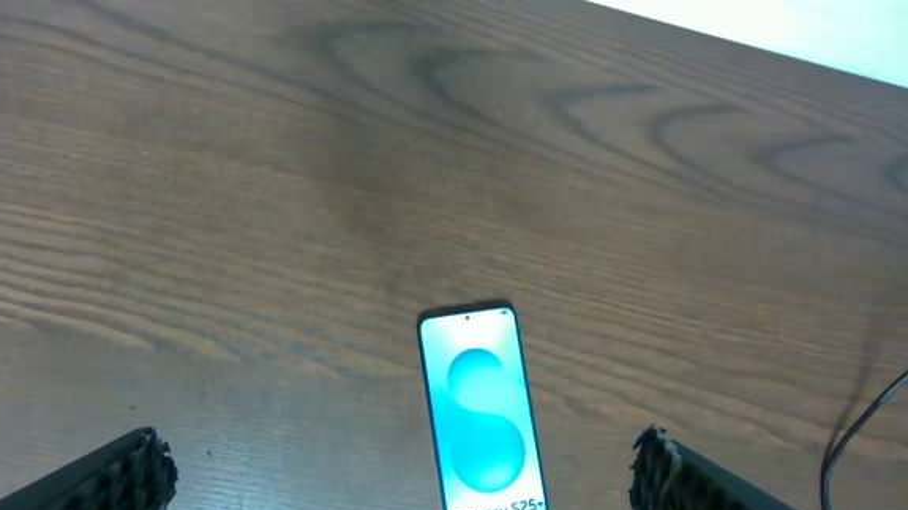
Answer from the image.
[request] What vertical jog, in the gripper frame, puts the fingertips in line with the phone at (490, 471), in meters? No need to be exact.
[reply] 0.20 meters down
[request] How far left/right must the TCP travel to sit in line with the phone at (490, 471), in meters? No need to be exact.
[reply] 0.06 meters to the right
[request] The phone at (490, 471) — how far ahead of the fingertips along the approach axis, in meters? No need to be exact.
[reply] 0.19 meters
